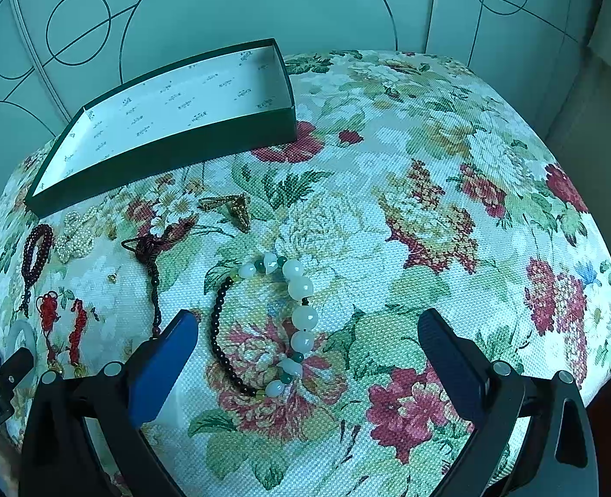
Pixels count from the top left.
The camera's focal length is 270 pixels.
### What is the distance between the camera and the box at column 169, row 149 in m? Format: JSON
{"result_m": 0.188}

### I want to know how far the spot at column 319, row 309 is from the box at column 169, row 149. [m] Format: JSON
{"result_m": 0.171}

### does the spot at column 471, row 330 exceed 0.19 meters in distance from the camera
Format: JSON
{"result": false}

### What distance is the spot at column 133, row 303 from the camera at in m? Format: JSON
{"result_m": 0.151}

